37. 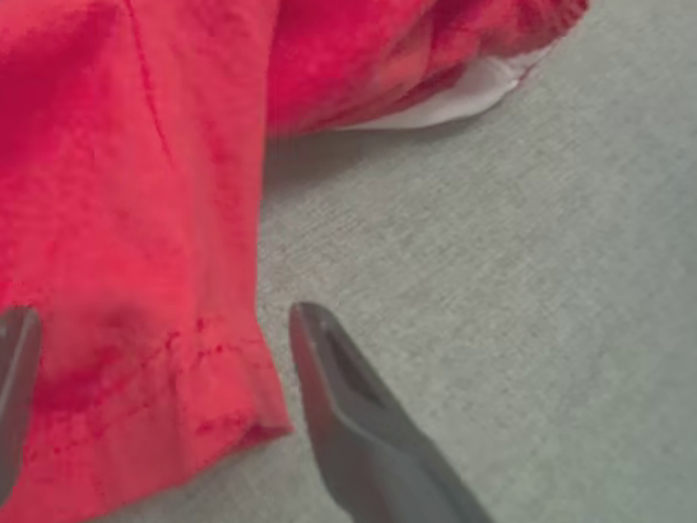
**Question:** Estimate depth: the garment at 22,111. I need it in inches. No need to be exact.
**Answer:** 4 inches.

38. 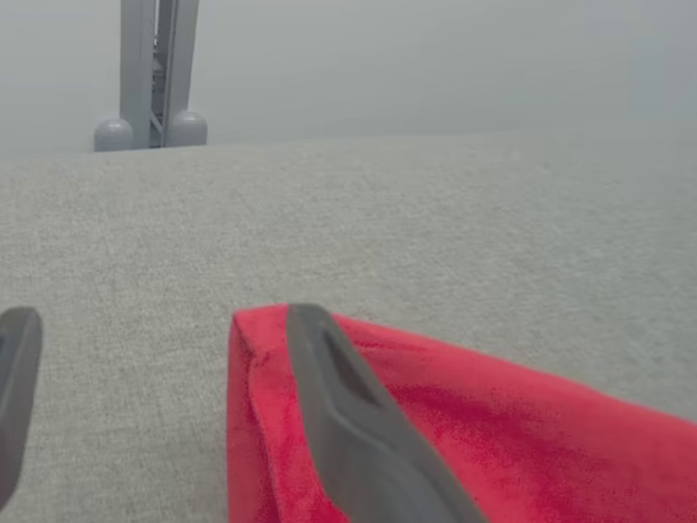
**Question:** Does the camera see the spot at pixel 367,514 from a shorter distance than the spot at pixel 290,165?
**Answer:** Yes.

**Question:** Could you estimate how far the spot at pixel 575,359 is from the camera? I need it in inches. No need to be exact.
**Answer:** 10 inches.

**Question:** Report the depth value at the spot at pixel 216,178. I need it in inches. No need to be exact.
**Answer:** 12 inches.

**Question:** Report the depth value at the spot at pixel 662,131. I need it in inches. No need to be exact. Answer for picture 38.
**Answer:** 19 inches.

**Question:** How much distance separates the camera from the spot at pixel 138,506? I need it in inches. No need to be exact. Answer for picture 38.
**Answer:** 6 inches.

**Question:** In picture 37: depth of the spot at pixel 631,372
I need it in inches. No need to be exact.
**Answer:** 7 inches.

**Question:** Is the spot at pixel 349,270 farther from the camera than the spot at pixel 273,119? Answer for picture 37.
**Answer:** Yes.

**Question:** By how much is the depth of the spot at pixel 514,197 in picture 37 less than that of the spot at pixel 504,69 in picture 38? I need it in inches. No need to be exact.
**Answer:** 21 inches.

